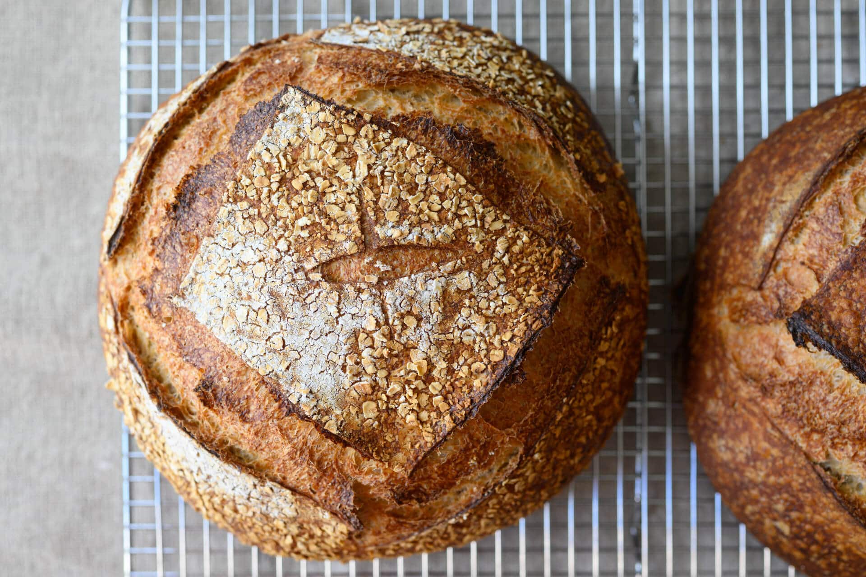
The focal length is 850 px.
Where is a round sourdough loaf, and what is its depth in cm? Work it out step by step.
Location: (372, 288)
Edges: (134, 431), (606, 145)
Apparent size = sqrt((606 - 134)^2 + (431 - 145)^2) = 552 px
True size ≈ 23.0 cm
Distance = focal length * true size / apparent size = 850 * 23.0 / 552 = 35.4 cm
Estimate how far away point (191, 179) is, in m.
0.361
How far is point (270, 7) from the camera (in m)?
0.484
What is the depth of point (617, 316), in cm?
37.6
